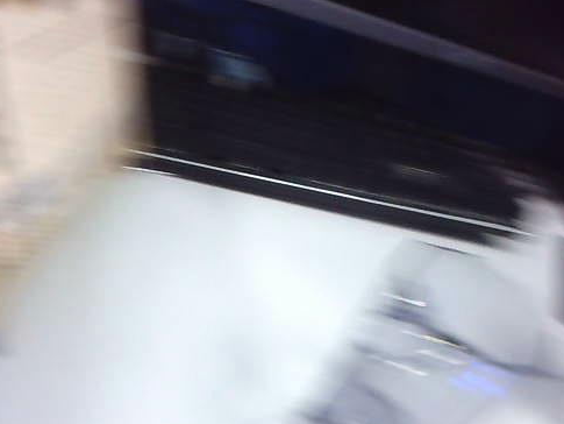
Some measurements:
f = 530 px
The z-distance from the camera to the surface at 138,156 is 16 inches.
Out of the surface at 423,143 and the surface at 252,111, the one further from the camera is the surface at 423,143.
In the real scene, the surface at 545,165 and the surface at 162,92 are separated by 24 inches, point to point.
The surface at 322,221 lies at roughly 18 inches from the camera.
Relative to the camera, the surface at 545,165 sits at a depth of 32 inches.
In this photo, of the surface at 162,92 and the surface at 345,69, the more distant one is the surface at 345,69.
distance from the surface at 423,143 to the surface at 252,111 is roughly 8 inches
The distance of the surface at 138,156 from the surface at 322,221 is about 6 inches.
